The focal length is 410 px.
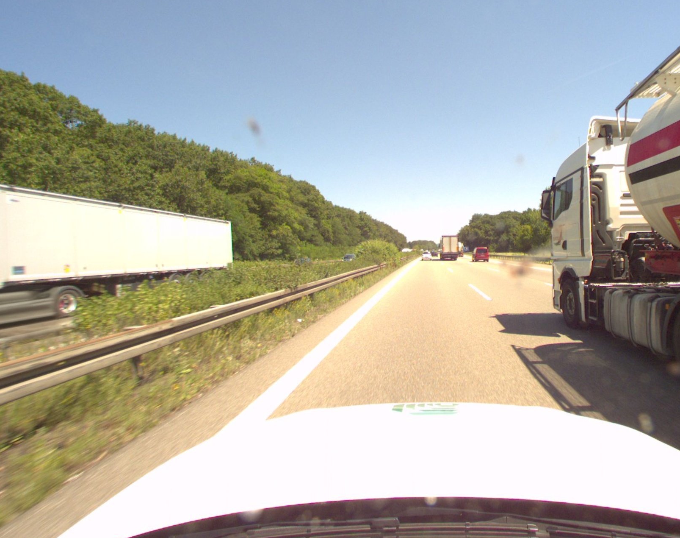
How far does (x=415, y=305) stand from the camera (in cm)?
1136

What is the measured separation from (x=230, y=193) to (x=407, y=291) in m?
63.4

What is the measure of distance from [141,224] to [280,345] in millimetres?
13991

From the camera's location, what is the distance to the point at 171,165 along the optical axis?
7253cm

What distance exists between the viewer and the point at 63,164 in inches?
1582

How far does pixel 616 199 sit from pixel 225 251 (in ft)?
74.7

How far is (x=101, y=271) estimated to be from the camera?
54.9 feet

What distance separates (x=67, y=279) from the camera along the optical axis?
15301 mm

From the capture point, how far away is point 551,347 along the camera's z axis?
5804 mm

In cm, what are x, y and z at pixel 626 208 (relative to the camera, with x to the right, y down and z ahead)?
(436, -90, 551)

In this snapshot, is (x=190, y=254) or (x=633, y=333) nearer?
(x=633, y=333)

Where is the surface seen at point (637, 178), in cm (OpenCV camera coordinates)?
(455, -136, 550)

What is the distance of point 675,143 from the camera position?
380cm

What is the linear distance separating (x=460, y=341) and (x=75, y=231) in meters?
14.1

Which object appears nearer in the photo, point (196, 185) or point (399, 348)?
point (399, 348)

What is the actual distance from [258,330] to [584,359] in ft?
18.6

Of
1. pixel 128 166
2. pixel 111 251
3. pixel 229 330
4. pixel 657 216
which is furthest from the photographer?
pixel 128 166

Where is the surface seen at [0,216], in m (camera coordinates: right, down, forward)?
(-9.06, -1.47, 13.30)

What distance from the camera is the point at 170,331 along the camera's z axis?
5732mm

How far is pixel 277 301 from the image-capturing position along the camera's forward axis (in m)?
9.23

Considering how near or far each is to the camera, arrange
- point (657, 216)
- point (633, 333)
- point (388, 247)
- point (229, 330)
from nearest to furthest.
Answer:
point (633, 333) < point (657, 216) < point (229, 330) < point (388, 247)

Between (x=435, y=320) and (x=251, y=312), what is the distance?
12.2 feet

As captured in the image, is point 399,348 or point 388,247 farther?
point 388,247
